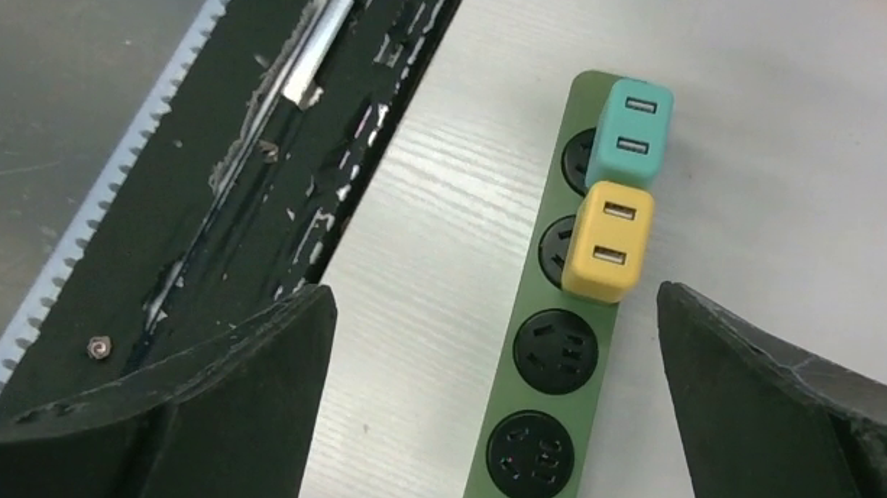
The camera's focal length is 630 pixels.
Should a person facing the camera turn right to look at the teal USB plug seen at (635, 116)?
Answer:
No
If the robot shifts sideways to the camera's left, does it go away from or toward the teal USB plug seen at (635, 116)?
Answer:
Away from
